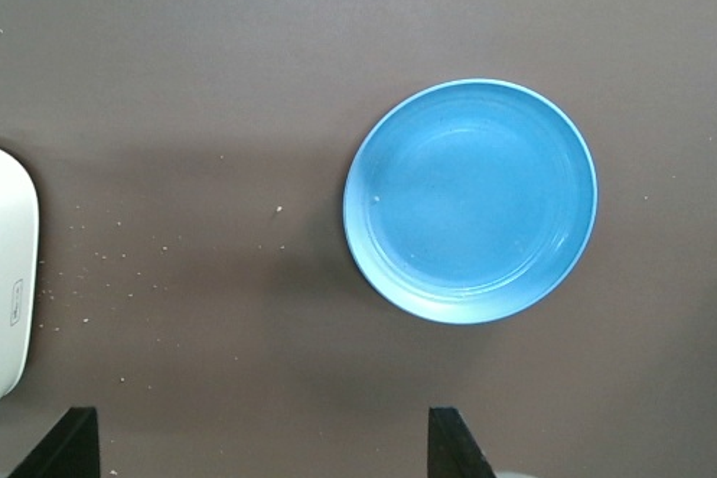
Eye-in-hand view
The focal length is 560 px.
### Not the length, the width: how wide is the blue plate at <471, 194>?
I'd put it at 197 mm.

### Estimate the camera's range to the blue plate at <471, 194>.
The blue plate at <471, 194> sits about 454 mm away.

